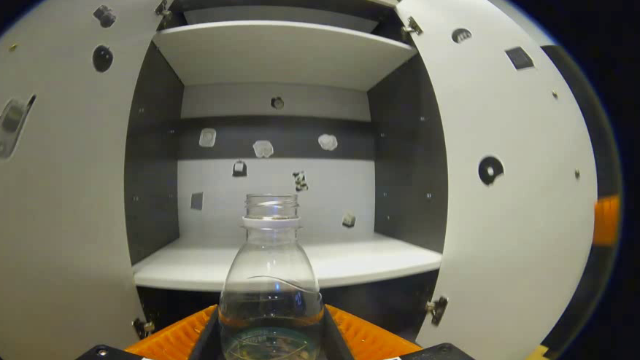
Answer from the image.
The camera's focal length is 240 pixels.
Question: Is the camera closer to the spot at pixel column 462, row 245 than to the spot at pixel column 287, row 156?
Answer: yep

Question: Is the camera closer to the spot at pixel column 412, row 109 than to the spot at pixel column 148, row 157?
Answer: nope

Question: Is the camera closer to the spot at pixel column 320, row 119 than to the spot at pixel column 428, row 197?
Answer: nope

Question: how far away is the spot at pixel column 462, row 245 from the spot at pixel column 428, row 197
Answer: 0.131 m

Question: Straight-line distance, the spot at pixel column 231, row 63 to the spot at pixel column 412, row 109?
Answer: 0.389 m

